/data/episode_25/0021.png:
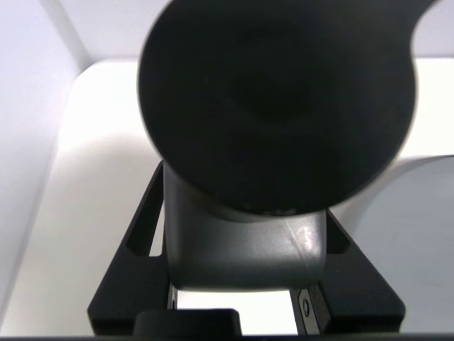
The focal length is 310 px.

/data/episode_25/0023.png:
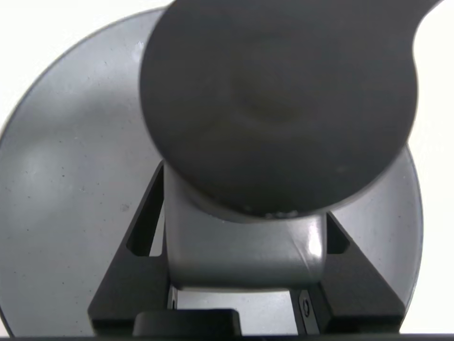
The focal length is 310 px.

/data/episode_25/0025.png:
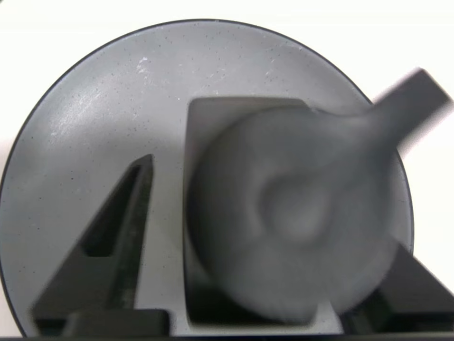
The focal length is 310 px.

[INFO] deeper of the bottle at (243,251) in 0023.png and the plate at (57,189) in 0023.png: plate
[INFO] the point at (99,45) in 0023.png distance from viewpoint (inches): 6.7
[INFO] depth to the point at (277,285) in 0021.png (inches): 2.8
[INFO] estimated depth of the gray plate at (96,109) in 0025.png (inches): 7.2
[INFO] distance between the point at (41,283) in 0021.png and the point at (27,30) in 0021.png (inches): 9.2
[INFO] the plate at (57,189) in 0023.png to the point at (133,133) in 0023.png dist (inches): 2.1
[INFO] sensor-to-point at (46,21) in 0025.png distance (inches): 7.9
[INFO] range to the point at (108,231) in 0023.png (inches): 6.7
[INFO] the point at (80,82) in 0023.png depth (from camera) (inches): 6.7
